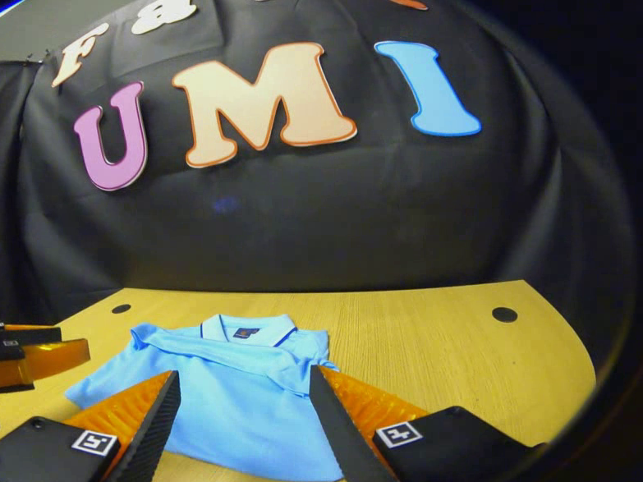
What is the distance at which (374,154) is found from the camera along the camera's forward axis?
1.600ft

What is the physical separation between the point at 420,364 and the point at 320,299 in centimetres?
27.7

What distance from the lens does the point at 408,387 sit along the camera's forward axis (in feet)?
0.863

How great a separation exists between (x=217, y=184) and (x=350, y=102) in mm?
345

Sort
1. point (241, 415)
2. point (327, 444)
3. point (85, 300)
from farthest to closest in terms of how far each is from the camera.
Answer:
point (85, 300)
point (241, 415)
point (327, 444)

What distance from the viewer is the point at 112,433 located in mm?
46

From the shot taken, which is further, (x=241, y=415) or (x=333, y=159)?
(x=333, y=159)

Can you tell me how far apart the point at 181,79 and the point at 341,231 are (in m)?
0.542

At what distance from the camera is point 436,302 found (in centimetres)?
46.9

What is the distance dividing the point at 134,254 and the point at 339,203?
538mm

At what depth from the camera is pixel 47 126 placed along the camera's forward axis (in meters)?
0.414

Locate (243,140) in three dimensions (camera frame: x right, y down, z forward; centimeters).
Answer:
(-14.5, -23.9, 49.0)

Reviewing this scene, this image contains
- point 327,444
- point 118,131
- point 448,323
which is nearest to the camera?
point 327,444

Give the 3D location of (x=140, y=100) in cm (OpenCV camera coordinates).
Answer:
(-39.6, -41.3, 44.5)

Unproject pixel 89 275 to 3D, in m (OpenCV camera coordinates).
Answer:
(-0.694, 0.110, 0.567)

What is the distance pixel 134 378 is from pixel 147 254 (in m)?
0.408

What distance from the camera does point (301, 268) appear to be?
1.841ft

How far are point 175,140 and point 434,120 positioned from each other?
56.2cm

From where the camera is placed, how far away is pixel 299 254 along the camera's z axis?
0.553m

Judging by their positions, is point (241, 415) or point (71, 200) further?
point (71, 200)

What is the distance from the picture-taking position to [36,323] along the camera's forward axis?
46.9cm

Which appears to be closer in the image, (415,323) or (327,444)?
(327,444)

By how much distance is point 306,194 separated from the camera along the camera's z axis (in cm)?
51.5
